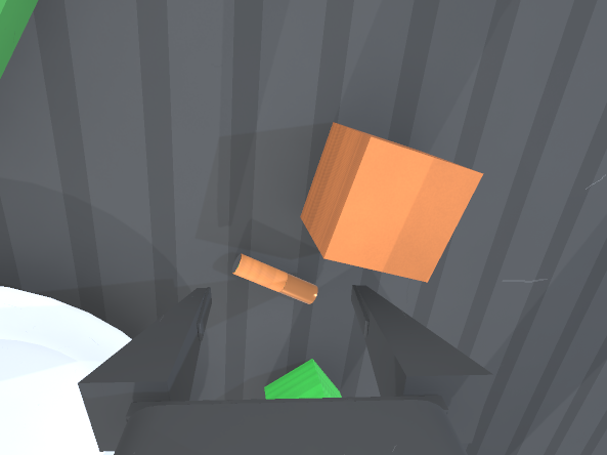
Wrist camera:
Q1. I need the distance from the fingertips to the spot at pixel <590, 176>.
A1. 173 mm

Q2. Are my finger tips less than 300 mm off from the plate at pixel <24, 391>? (yes/no)
A2. yes

Q3. How far does the block seen at <385, 204> sit from the gripper fingertips?
A3. 65 mm

Q4. up or down in the picture so the gripper points at the spot at pixel <239, 85>
A4. up

Q5. Gripper-to-battery alignment offset, please.
A5. 3 mm left and 2 mm up

